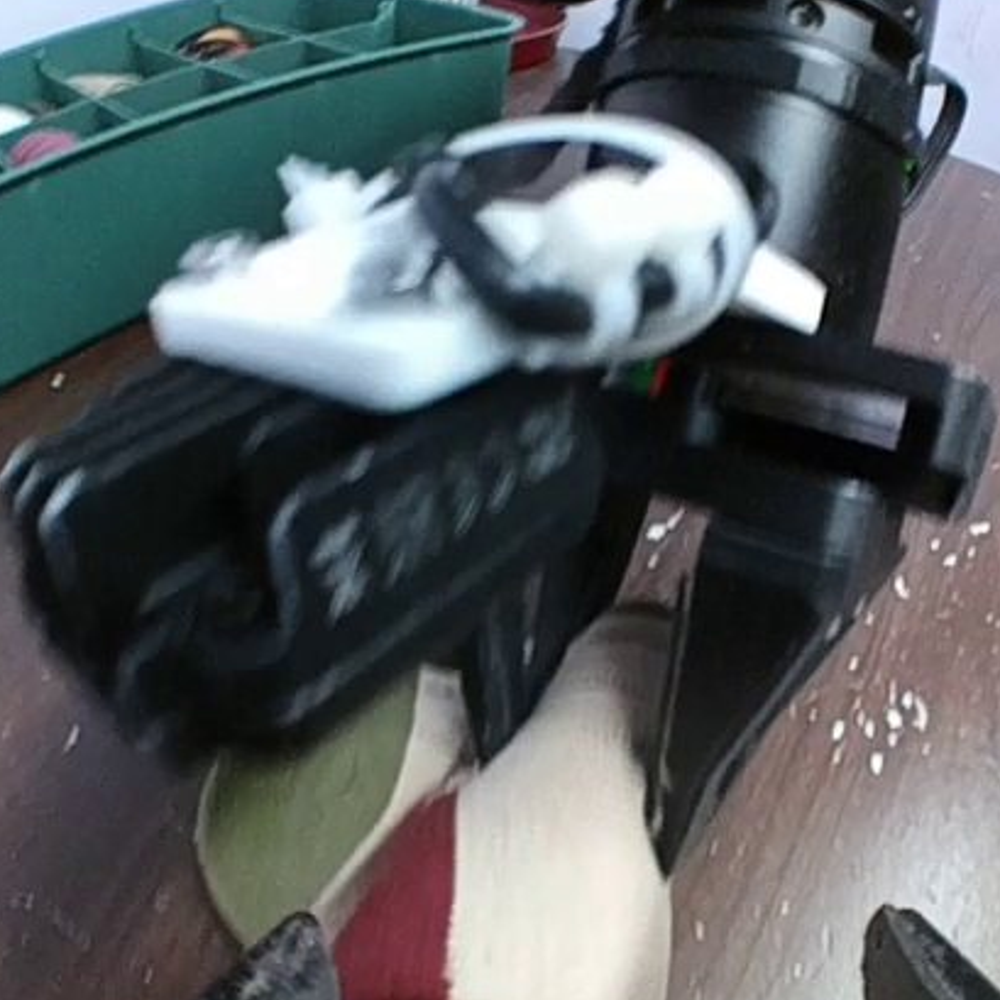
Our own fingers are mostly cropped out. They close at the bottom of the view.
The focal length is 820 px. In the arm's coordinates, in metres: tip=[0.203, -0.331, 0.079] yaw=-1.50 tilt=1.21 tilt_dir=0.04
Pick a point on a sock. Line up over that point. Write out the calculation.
Sock: at (502, 952)
Where the gripper would land: (585, 997)
Offset right in the image: about -0.013 m
Offset up in the image: about 0.007 m
Image right, in the arm's axes = (cos(yaw), sin(yaw)) = (cos(-1.50), sin(-1.50)) = (0.071, -0.997)
Image up, in the arm's axes = (-sin(yaw), cos(yaw)) = (0.997, 0.071)
Move = offset right * image right + offset up * image up = -0.013 * (0.071, -0.997) + 0.007 * (0.997, 0.071) = (0.006, 0.013) m
Goal = tip + move = (0.203, -0.331) + (0.006, 0.013) = (0.209, -0.318) m
Distance to move = sqrt(0.006^2 + 0.013^2) = 0.014 m
Already lined up (within 0.02 m)? 0.014 < 0.02, so yes
